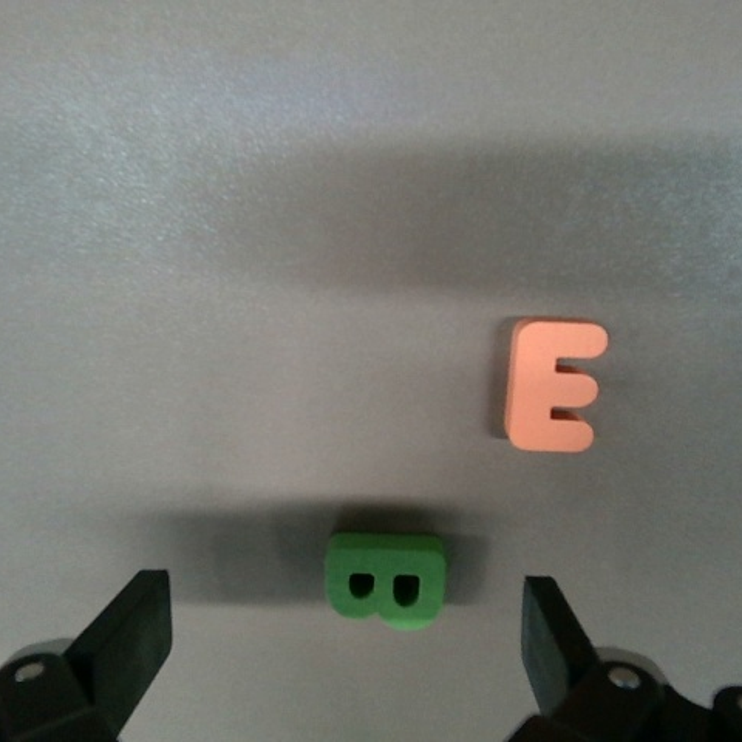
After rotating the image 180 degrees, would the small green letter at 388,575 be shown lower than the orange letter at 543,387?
no
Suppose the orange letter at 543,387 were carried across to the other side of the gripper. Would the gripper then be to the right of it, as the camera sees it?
yes
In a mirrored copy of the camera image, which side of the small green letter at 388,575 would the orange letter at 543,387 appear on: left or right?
left
